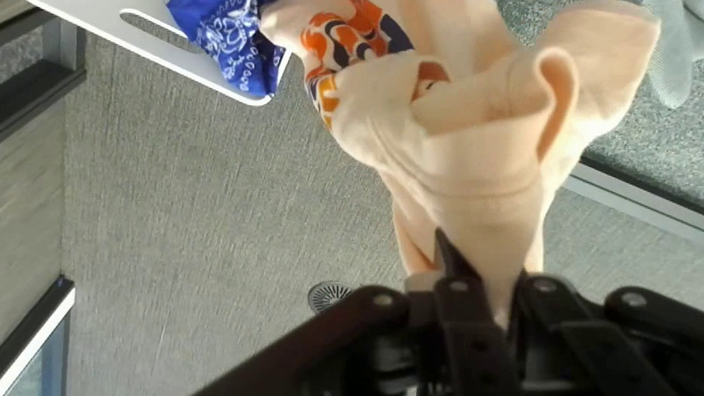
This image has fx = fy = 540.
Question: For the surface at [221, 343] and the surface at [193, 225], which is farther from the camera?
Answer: The surface at [221, 343]

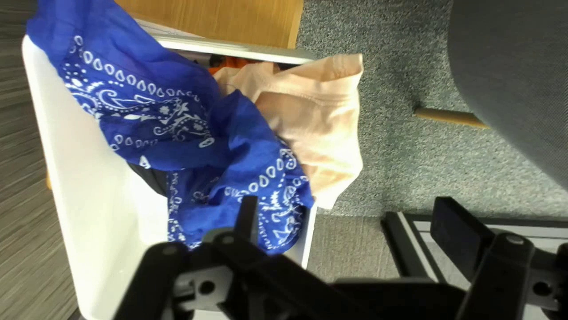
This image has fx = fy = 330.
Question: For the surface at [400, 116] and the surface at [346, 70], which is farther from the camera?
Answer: The surface at [400, 116]

